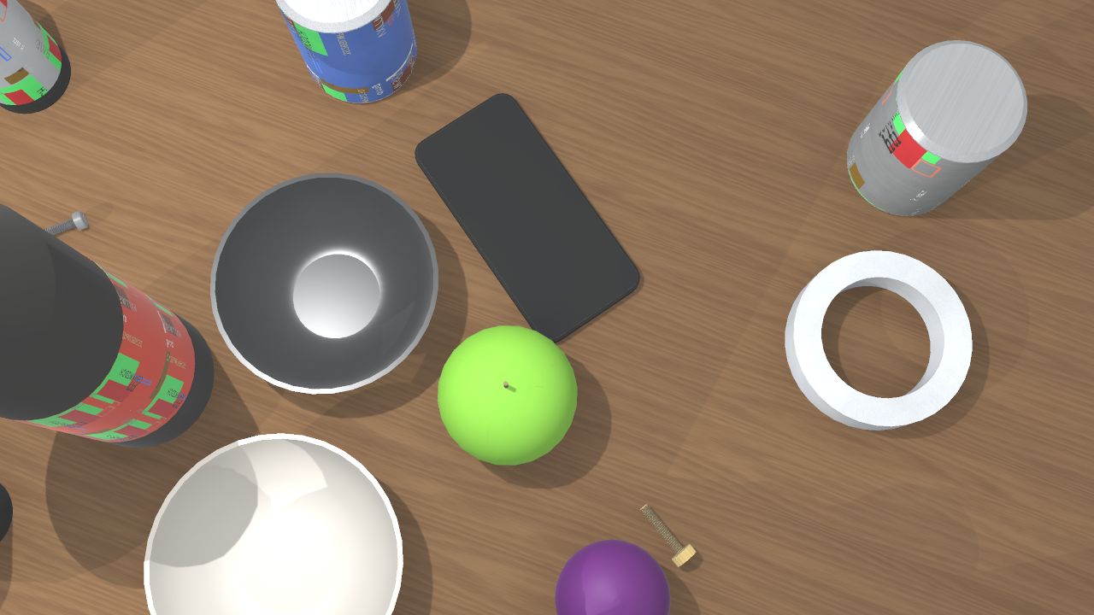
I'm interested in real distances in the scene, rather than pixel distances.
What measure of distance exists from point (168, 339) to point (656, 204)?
314 millimetres

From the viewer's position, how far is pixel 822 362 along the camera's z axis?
66.8cm

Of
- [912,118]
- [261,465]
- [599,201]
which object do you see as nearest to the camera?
[912,118]

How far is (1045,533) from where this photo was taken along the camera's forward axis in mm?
671

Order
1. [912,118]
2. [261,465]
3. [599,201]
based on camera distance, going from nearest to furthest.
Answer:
1. [912,118]
2. [261,465]
3. [599,201]

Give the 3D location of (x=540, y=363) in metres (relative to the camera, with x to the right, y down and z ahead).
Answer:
(-0.004, 0.032, 0.619)

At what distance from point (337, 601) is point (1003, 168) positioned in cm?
50.9

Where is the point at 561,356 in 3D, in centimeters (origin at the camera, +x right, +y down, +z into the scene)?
(0.9, 2.9, 63.6)

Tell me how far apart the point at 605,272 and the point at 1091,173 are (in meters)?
0.331

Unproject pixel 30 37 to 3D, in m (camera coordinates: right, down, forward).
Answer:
(-0.317, -0.166, 0.669)

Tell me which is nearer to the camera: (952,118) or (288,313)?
(952,118)

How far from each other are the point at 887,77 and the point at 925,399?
0.729 ft

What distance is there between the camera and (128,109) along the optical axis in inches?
28.46

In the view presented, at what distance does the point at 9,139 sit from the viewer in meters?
0.718

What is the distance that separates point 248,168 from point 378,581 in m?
0.280

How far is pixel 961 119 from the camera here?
0.611 meters

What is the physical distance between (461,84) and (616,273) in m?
0.167

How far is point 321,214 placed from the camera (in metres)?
0.692

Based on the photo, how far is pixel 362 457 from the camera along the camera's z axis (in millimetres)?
676

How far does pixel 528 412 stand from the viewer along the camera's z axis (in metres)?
0.610

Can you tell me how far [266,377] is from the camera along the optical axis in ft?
2.105

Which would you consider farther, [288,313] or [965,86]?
[288,313]

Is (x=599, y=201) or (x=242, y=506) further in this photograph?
(x=599, y=201)
